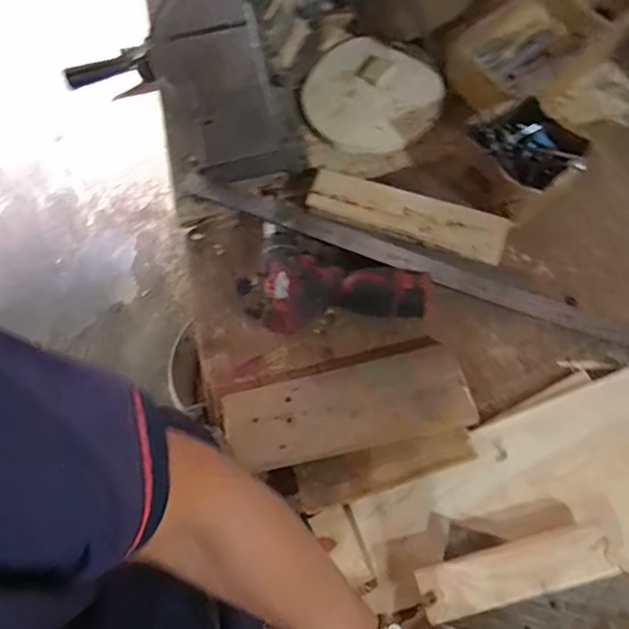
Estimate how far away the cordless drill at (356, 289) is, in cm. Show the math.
Endpoints: (262, 257), (427, 310)
True size: about 20.5 cm
Size in the image = sqrt((427 - 262)^2 + (310 - 257)^2) = 173 px
Focal length: about 560 px
Distance from the camera = focal length * true size / size in the image = 560 * 20.5 / 173 = 66.4 cm
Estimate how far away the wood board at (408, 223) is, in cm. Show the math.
Endpoints: (311, 186), (505, 244)
True size: about 24.7 cm
Size in the image = sqrt((505 - 311)^2 + (244 - 186)^2) = 202 px
Distance from the camera = focal length * true size / size in the image = 560 * 24.7 / 202 = 68.5 cm
